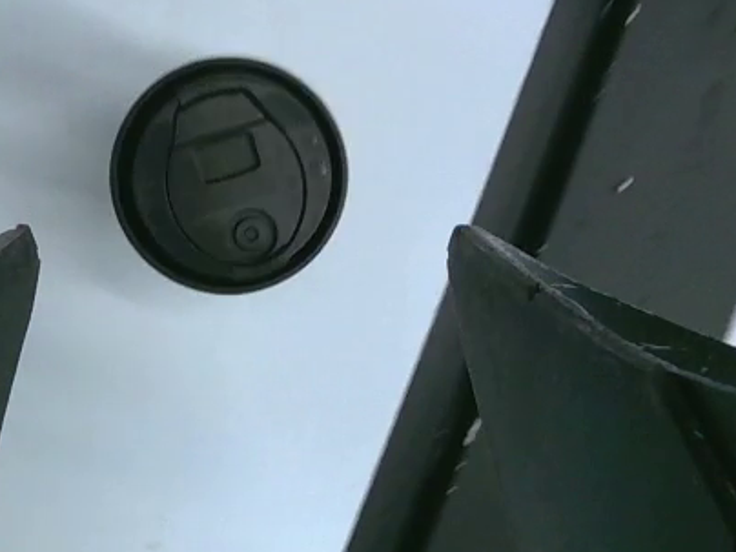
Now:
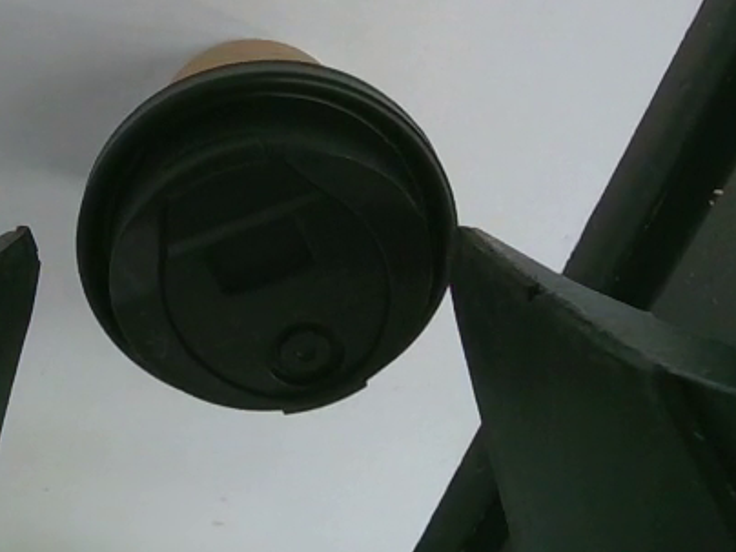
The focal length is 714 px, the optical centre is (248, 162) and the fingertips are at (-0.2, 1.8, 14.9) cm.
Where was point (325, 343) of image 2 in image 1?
[265, 228]
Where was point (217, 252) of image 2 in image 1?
[203, 152]
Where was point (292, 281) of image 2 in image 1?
[247, 178]
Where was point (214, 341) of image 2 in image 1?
[194, 217]
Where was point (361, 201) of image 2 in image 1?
[291, 126]
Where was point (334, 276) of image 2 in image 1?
[273, 177]
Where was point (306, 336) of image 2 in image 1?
[254, 221]
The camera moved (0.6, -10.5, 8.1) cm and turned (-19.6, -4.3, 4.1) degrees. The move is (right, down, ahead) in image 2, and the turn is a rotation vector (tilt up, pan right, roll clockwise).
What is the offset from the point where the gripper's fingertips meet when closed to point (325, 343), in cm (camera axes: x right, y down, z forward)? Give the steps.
Match in image 1: (265, 228)
Lens distortion: small
Corrected for the turn = (265, 228) rotated by (19.6, 4.3, -4.1) degrees = (316, -24)
Disparity in y = -24 - 343 = -367 px
Pixels from centre = -24 - 162 = -186 px
Depth = (focal length * move down - pixels from centre * move ahead) / disparity = (714 * (-10.5) - (-186) * 8.1) / (-367) = (-7497 - (-1506.6)) / (-367) = -5990.4 / (-367) = 16.3 cm
Right of the camera = (x - centre x) * depth / focal length = (325 - 248) * 16.3 / 714 = 1.8 cm
Down from the camera = (y - centre y) * depth / focal length = (343 - 162) * 16.3 / 714 = 4.1 cm
From the fingertips = (right, down, depth) - fingertips = (1.8, 4.1, 16.3) - (-0.2, 1.8, 14.9) = (2.0, 2.3, 1.4) cm
If I closed now, would that point be between the fingertips? no
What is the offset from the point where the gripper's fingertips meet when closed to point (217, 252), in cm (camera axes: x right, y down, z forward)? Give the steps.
Match in image 1: (203, 152)
Lens distortion: small
Corrected for the turn = (203, 152) rotated by (19.6, 4.3, -4.1) degrees = (246, -102)
Disparity in y = -102 - 252 = -354 px
Pixels from centre = -102 - 162 = -264 px
Depth = (focal length * move down - pixels from centre * move ahead) / disparity = (714 * (-10.5) - (-264) * 8.1) / (-354) = (-7497 - (-2138.4)) / (-354) = -5358.6 / (-354) = 15.1 cm
Right of the camera = (x - centre x) * depth / focal length = (217 - 248) * 15.1 / 714 = -0.7 cm
Down from the camera = (y - centre y) * depth / focal length = (252 - 162) * 15.1 / 714 = 1.9 cm
From the fingertips = (right, down, depth) - fingertips = (-0.7, 1.9, 15.1) - (-0.2, 1.8, 14.9) = (-0.5, 0.1, 0.2) cm
If I closed now, would that point be between the fingertips? yes
